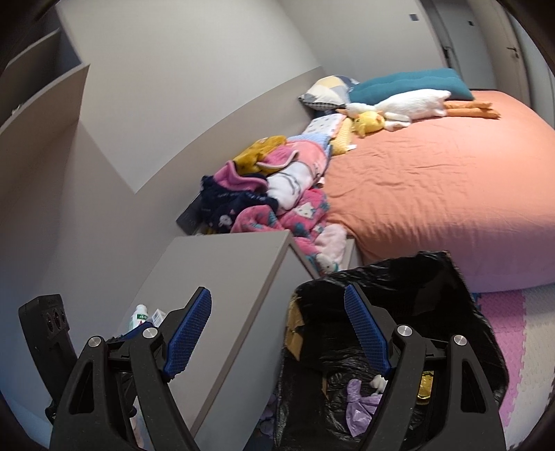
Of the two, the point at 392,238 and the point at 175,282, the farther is the point at 392,238.
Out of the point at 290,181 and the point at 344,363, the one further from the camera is the point at 290,181.
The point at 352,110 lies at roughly 125.2 centimetres from the camera.
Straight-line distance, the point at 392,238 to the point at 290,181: 42.3 centimetres.
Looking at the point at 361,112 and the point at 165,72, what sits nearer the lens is the point at 165,72.
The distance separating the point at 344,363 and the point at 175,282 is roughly 46.1 centimetres.
